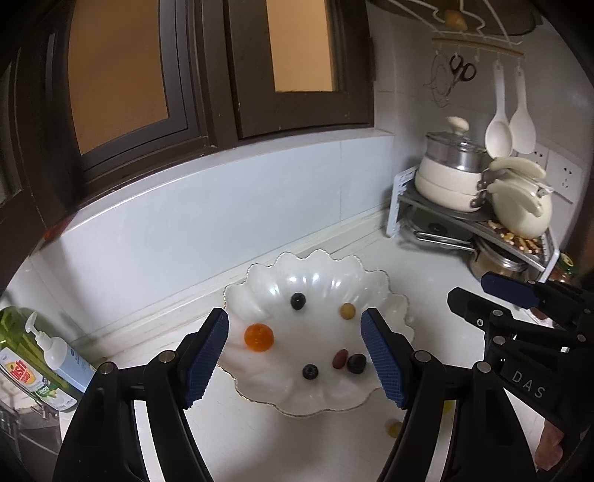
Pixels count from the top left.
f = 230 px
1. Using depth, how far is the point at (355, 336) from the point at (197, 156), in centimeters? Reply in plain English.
It comes to 38.9 centimetres.
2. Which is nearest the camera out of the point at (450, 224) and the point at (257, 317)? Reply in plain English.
Should be the point at (257, 317).
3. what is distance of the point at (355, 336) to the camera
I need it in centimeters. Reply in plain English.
Roughly 33.3 centimetres from the viewpoint.
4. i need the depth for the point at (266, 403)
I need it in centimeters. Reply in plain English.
21.4 centimetres.
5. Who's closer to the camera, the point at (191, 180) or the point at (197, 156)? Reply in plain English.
the point at (191, 180)
